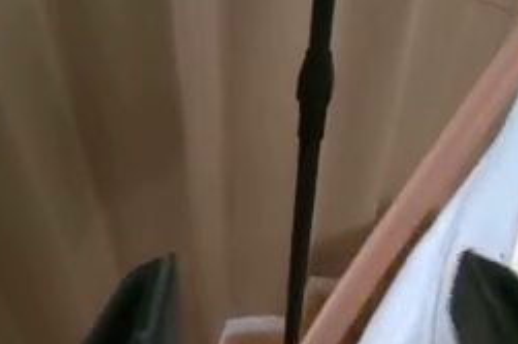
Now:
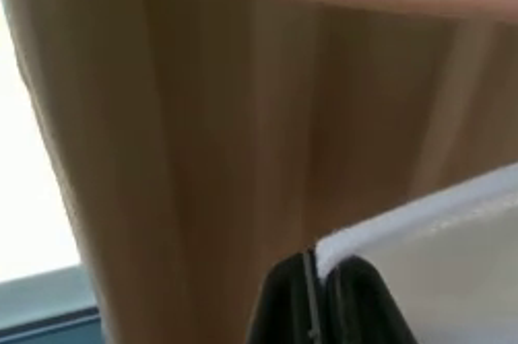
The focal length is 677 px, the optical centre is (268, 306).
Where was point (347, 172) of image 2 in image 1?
[133, 175]
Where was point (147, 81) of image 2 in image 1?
out of view
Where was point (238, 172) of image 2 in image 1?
[29, 202]
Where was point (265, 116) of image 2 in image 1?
[36, 144]
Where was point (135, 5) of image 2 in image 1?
out of view
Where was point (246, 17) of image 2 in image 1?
out of view
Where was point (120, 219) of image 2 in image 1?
out of view
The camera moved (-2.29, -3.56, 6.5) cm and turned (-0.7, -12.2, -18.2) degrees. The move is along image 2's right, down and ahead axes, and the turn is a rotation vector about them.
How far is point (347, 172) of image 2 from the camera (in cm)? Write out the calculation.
Match in image 1: (133, 175)
Lens distortion: small
With the camera's turn undone = (133, 175) rotated by (0.7, 12.2, 18.2) degrees = (325, 156)
Disparity in x = 325 - 347 = -22 px
Pixels from centre = 325 - 268 = 57 px
Depth = (focal length * move right - pixels from centre * move ahead) / disparity = (677 * (-2.29) - 57 * 6.5) / (-22) = (-1550.33 - 370.5) / (-22) = -1920.83 / (-22) = 87.3 cm
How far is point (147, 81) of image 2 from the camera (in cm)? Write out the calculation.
Match in image 1: out of view, so can't triangulate
Depth by eye ~ 69.3 cm
